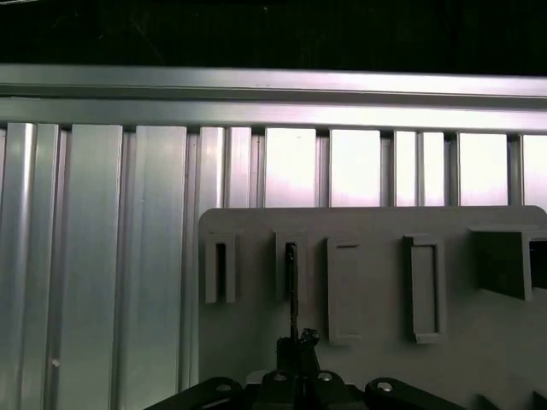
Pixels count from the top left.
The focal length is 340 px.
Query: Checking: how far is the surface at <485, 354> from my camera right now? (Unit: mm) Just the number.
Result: 195
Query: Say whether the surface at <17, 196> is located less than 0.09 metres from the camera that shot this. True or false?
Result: False.
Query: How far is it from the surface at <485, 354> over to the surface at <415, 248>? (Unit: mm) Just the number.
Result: 76
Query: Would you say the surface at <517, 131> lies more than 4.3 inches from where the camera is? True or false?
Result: True.
